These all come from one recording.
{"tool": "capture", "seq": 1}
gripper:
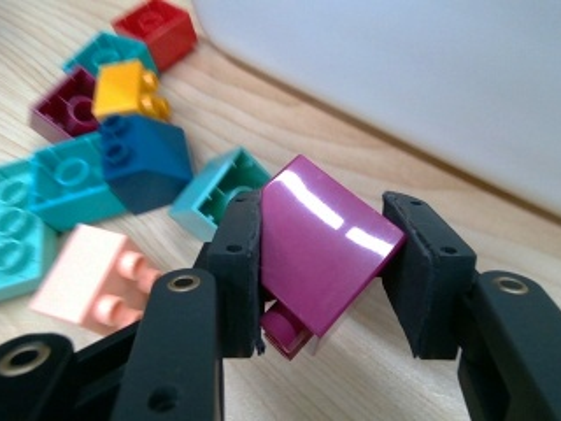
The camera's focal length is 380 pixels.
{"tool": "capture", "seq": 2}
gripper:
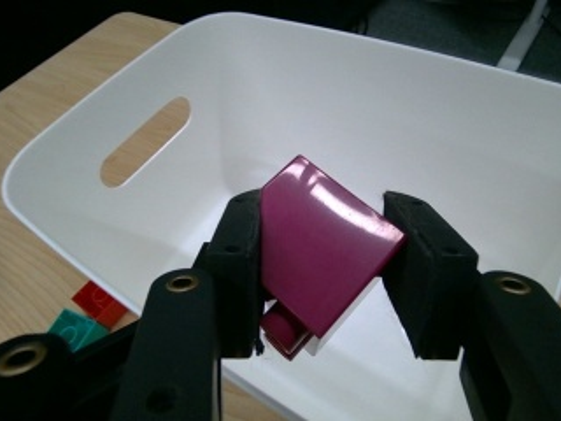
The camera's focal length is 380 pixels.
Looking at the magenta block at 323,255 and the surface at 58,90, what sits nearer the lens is the magenta block at 323,255.
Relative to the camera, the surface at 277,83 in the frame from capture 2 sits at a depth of 27 centimetres.
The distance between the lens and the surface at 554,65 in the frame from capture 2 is 133 centimetres.
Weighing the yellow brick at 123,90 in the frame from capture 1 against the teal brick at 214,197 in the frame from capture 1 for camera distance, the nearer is the teal brick.
